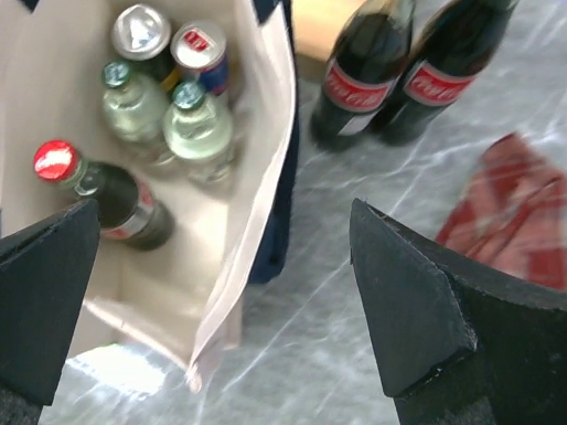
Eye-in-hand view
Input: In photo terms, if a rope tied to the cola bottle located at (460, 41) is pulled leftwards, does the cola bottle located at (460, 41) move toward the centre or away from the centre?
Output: toward the centre
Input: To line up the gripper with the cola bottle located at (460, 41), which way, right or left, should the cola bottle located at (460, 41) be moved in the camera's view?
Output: left
